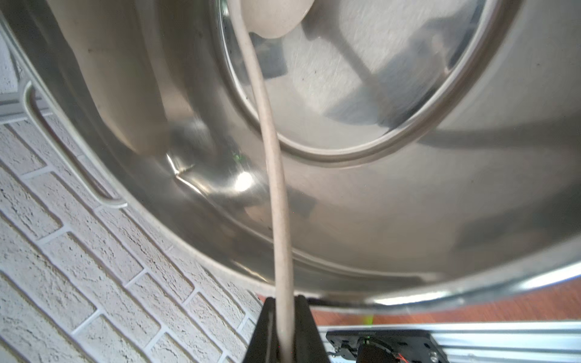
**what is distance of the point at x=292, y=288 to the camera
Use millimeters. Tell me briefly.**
Its depth is about 71 millimeters.

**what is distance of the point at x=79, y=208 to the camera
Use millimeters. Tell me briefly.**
Its depth is about 420 millimeters.

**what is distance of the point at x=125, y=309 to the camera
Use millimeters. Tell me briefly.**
Its depth is about 400 millimeters.

